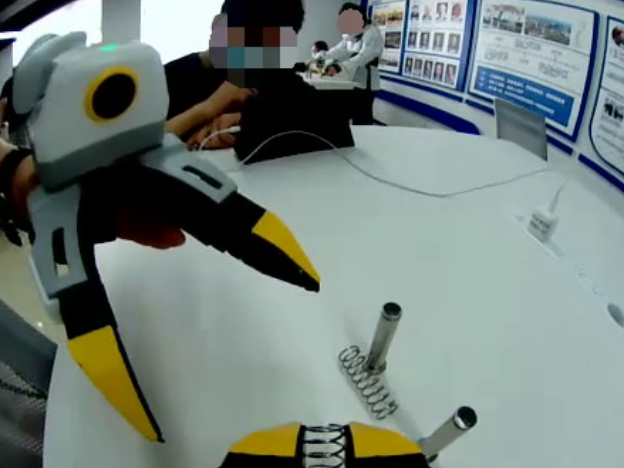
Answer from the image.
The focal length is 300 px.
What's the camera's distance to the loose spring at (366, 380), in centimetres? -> About 17.8 centimetres from the camera.
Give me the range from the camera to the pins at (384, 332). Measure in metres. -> Somewhere near 0.160 metres.
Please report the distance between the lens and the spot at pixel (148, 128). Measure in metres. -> Roughly 0.140 metres from the viewpoint.
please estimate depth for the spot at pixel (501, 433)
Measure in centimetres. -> 13.6 centimetres, roughly.
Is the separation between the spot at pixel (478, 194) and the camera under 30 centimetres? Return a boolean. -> False
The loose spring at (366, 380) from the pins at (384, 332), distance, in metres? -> The distance is about 0.045 metres.
